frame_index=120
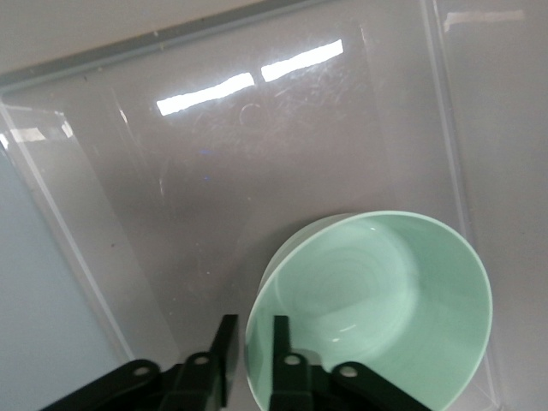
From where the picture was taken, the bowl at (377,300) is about 8 inches away.
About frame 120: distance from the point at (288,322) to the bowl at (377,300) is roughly 3 inches
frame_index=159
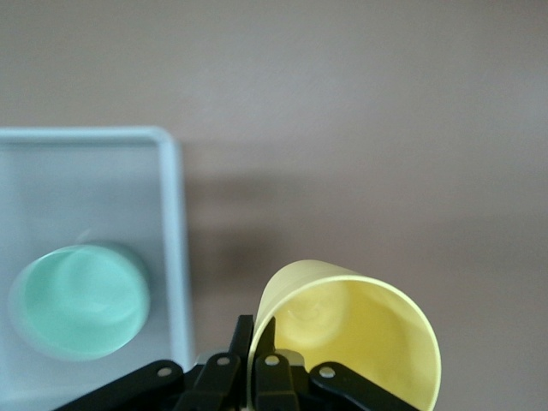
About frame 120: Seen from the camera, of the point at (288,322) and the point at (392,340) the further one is the point at (392,340).
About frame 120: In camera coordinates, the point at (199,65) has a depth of 6 inches.
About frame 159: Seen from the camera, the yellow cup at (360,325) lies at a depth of 7 inches.
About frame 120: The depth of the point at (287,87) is 7 inches.
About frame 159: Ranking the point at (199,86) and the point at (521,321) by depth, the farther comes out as the point at (521,321).
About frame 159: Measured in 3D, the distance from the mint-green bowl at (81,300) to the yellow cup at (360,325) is 13 inches.
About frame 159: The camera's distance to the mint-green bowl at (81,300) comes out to 15 inches.
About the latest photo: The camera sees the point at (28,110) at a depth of 13 inches.
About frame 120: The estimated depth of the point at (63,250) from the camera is 6 inches.
